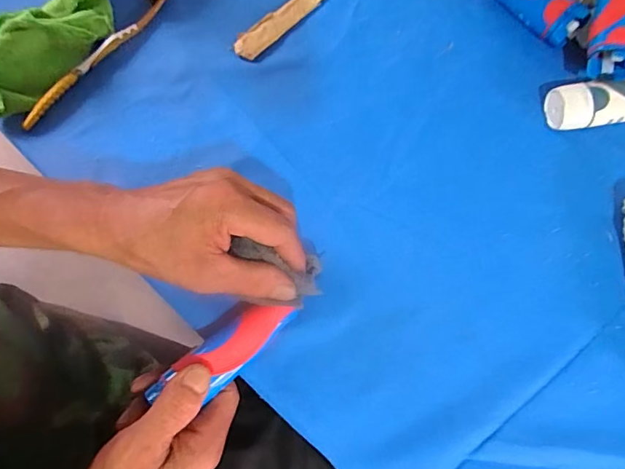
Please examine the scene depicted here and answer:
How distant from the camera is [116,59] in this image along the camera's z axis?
0.41 m

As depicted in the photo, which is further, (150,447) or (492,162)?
(492,162)

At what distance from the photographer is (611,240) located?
0.37 m

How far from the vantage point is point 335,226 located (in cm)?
37.5

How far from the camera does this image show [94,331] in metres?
0.43

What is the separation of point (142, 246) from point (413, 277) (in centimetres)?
20.3

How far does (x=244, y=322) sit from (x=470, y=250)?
0.616ft

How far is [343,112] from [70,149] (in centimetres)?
23.3

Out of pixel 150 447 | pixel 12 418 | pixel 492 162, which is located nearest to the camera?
pixel 150 447

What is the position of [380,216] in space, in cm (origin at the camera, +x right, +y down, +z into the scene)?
(5.6, -1.4, 38.0)

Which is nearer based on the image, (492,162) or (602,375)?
(602,375)

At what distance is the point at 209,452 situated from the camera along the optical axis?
0.29 metres

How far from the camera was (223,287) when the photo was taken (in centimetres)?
30.4

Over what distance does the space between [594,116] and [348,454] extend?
0.33 meters

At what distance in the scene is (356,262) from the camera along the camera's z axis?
1.203ft

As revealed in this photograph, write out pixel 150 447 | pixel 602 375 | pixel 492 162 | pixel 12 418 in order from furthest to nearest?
1. pixel 492 162
2. pixel 602 375
3. pixel 12 418
4. pixel 150 447

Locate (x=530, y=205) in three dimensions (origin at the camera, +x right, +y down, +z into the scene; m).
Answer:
(0.177, -0.023, 0.381)

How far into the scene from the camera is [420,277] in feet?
1.19

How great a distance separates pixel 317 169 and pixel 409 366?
0.574ft

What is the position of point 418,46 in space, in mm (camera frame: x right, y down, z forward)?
(94, -166, 426)

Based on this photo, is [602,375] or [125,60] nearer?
[602,375]

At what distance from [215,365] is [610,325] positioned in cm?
29.6

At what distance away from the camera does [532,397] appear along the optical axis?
0.33 m
